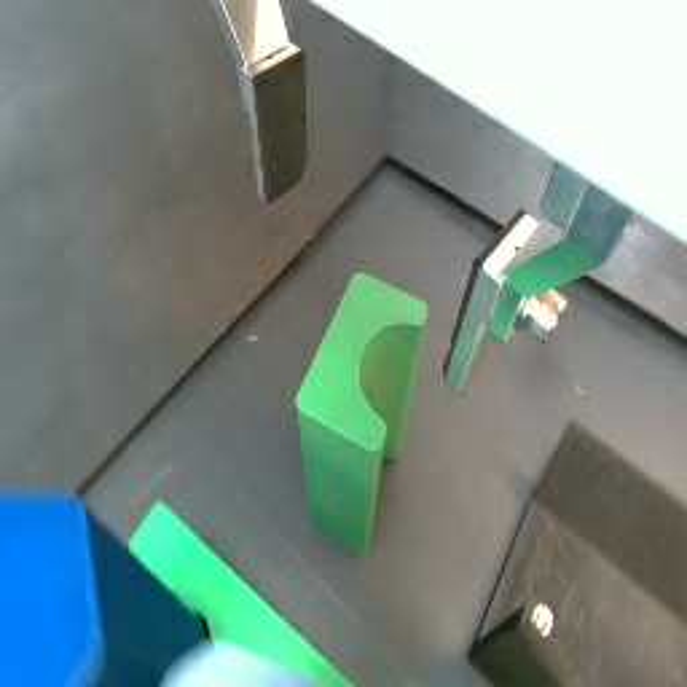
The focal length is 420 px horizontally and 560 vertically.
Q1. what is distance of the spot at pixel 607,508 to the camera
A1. About 22.2 cm.

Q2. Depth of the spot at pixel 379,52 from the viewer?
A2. Roughly 37.5 cm.

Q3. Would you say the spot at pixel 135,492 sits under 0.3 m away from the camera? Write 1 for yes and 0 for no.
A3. 1

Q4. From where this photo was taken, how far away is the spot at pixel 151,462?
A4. Looks like 25.8 cm.

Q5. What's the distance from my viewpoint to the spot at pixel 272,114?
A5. About 15.0 cm.

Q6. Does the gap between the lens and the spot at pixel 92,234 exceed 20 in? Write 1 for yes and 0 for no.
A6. 0

